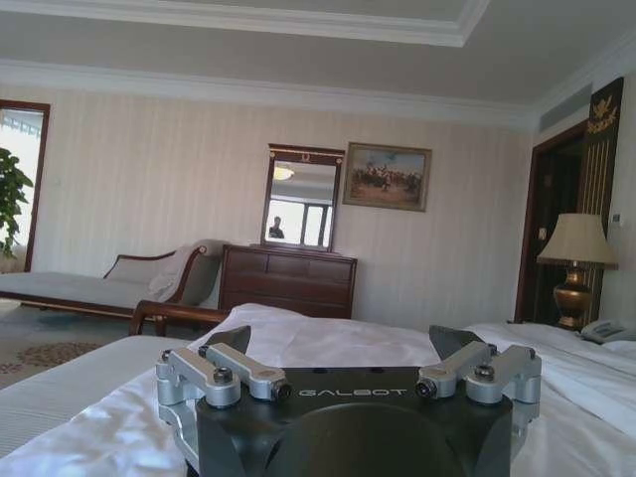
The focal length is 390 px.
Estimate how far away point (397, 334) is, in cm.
164.9
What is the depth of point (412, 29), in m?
2.760
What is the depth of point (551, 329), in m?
1.773
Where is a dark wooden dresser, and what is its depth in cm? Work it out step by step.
Pixel: (310, 283)
Endpoints: (221, 276), (353, 286)
Size in pixels = √((353 - 221)² + (286 - 276)²) = 132 px
Physical size ≈ 111.3 cm
Distance = focal length × physical size / size in pixels = 390 × 111.3 / 132 = 328.8 cm
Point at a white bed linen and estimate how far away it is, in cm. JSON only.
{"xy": [117, 437], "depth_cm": 59.6}
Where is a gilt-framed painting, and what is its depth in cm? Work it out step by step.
Pixel: (388, 176)
Endpoints: (345, 172), (428, 180)
Size in pixels = √((428 - 345)² + (180 - 172)²) = 83 px
Physical size ≈ 78.0 cm
Distance = focal length × physical size / size in pixels = 390 × 78.0 / 83 = 366.5 cm
